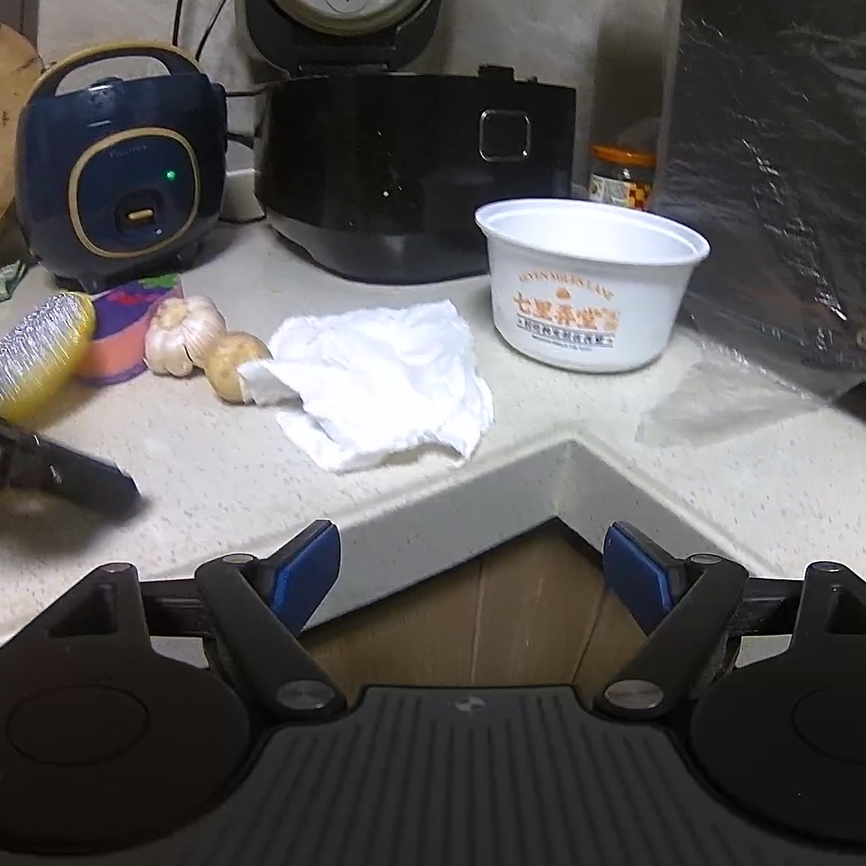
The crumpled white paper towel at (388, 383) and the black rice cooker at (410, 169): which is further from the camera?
That would be the black rice cooker.
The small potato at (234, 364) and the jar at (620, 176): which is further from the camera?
That would be the jar.
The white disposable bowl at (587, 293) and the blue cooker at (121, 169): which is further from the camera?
That would be the blue cooker.
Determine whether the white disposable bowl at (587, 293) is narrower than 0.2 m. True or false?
true
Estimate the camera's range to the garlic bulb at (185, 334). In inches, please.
Approximately 11.3 in.
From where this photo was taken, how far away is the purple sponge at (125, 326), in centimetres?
That's 28.2 cm.
